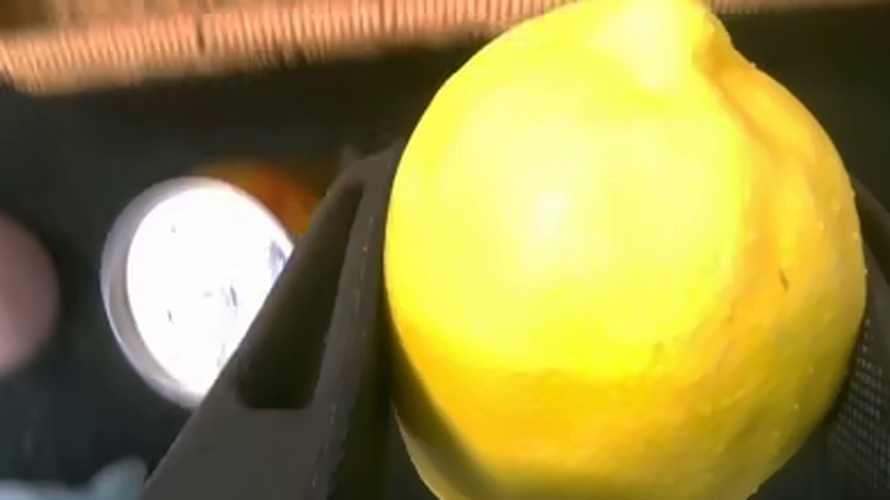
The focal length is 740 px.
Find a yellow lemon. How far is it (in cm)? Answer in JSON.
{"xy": [624, 259], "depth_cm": 7.9}
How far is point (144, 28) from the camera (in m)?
0.210
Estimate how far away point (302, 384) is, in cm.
9.6
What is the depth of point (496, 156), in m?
0.087
